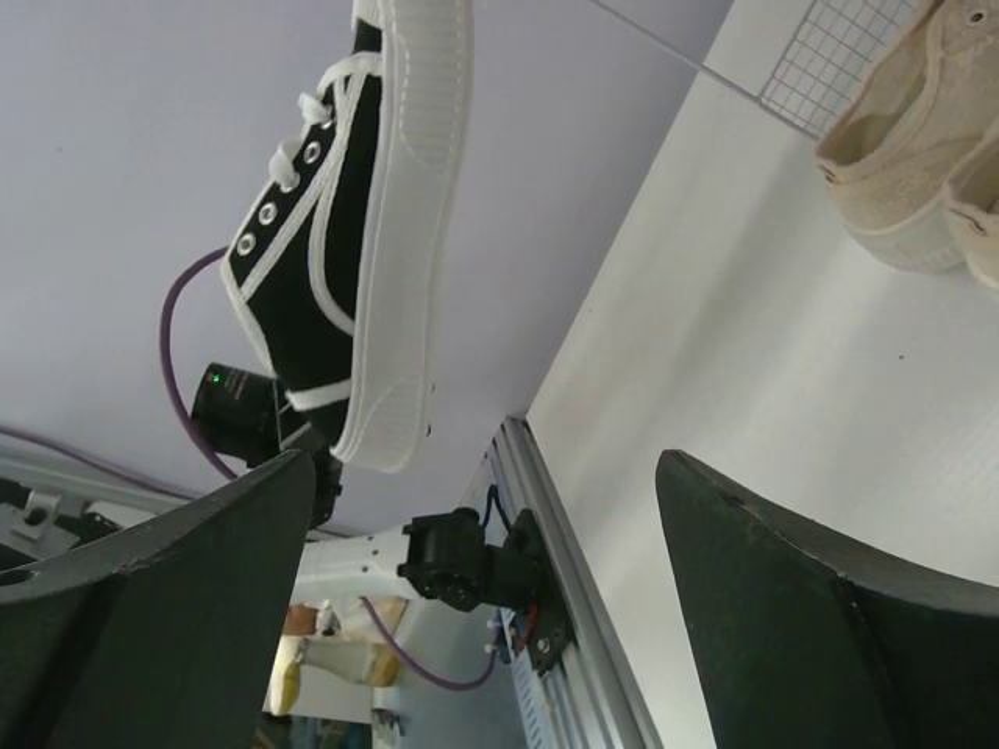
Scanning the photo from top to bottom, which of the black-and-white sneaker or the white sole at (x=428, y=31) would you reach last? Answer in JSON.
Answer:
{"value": "the black-and-white sneaker"}
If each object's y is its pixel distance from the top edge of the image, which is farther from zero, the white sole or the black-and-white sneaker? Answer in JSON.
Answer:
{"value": "the black-and-white sneaker"}
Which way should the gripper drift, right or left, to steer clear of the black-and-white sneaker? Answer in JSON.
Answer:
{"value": "right"}
